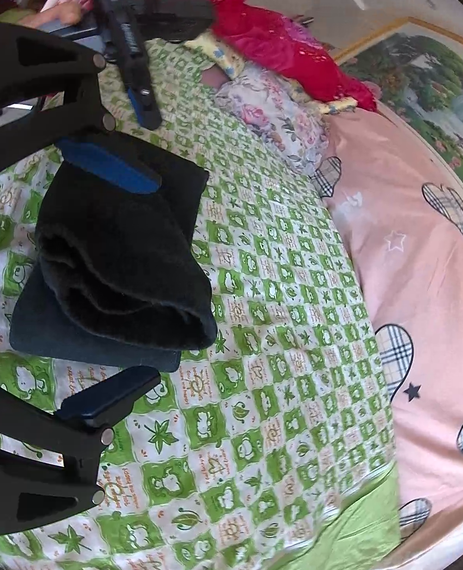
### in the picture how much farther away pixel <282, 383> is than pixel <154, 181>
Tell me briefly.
My estimate is 19.4 centimeters.

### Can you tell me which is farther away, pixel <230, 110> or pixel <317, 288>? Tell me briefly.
Pixel <230, 110> sits farther back.

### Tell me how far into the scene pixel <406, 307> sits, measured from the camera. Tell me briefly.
The depth is 45.3 centimeters.

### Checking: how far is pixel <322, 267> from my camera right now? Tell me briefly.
Estimated at 49.7 centimeters.

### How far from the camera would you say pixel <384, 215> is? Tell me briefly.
51.1 centimeters from the camera.

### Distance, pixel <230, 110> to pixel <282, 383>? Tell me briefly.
I get 72.2 centimeters.

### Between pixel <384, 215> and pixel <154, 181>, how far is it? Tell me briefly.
60.7 centimeters or so.

